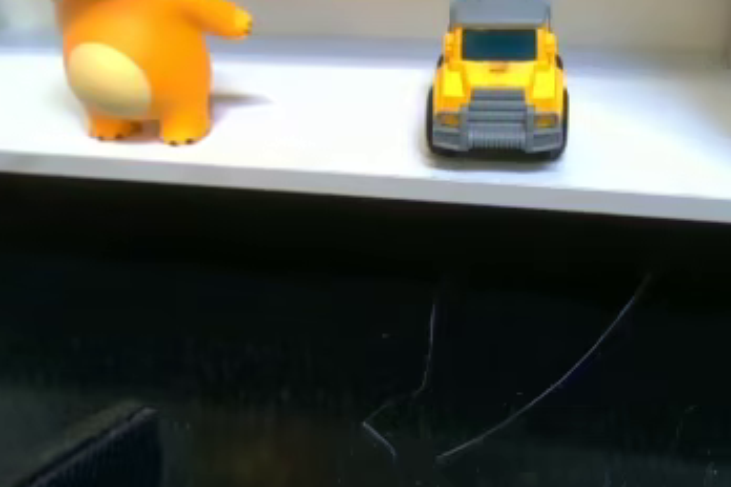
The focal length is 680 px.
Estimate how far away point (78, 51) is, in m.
0.298
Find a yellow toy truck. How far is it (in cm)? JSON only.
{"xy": [496, 110], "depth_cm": 27.9}
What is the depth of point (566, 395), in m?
0.313
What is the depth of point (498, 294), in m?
0.377
